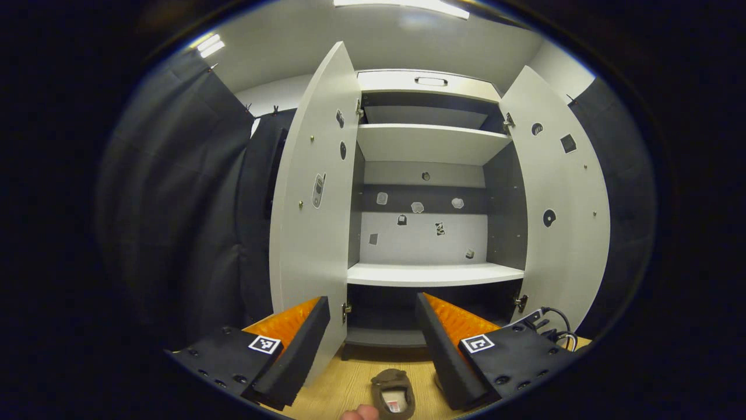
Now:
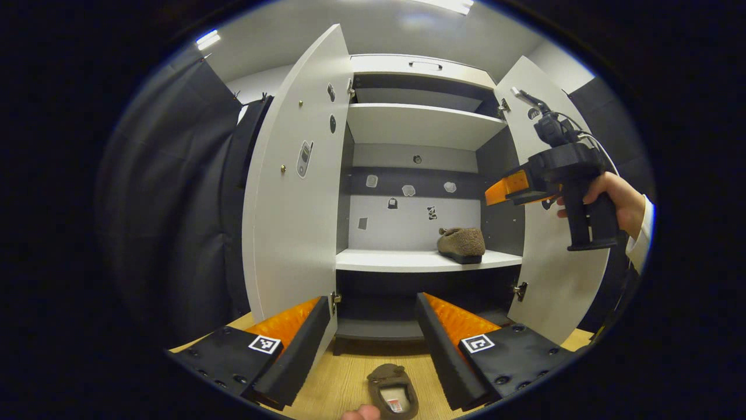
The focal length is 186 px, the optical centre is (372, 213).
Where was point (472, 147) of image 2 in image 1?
[479, 162]
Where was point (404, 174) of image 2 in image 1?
[413, 190]
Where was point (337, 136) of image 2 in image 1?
[348, 160]
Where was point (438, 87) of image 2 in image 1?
[444, 103]
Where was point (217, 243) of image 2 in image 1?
[233, 253]
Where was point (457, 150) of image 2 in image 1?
[464, 166]
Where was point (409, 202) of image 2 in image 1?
[418, 218]
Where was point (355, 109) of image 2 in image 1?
[364, 129]
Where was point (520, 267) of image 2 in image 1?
[521, 281]
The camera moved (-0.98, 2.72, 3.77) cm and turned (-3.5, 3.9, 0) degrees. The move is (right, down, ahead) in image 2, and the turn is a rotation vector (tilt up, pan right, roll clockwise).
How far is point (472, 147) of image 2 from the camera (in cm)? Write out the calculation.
Match in image 1: (479, 162)
Lens distortion: too large to triangulate
Estimated depth: about 73.7 cm
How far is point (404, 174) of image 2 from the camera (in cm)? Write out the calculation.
Match in image 1: (413, 190)
Lens distortion: small
Corrected for the turn = (413, 190) rotated by (3.5, -3.9, 0) degrees = (400, 179)
Parallax in y = 179 - 174 = 5 px, too small to triangulate
Estimated depth: about 78.4 cm
